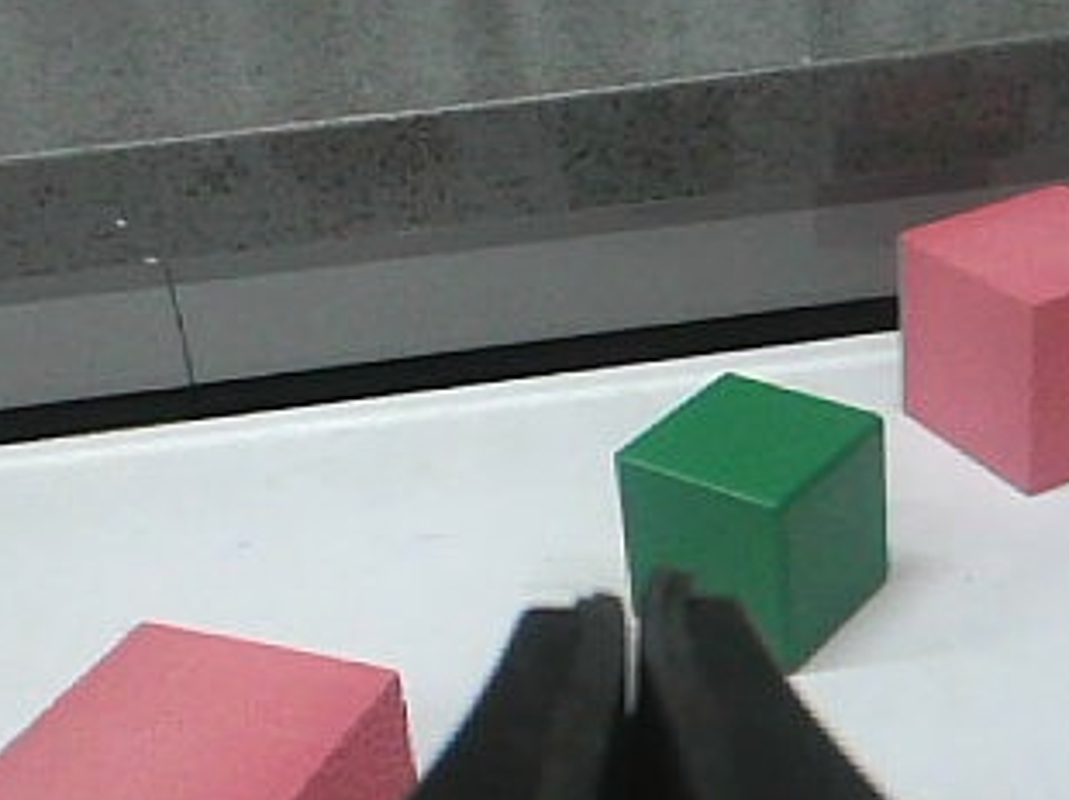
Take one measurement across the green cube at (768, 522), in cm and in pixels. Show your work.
True size ≈ 7.1 cm
Endpoints: (618, 479), (883, 555)
Size in pixels = √((883 − 618)² + (555 − 479)²) = 276 px
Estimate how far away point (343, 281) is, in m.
0.548
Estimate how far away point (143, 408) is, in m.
0.565
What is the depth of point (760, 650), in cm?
11.1
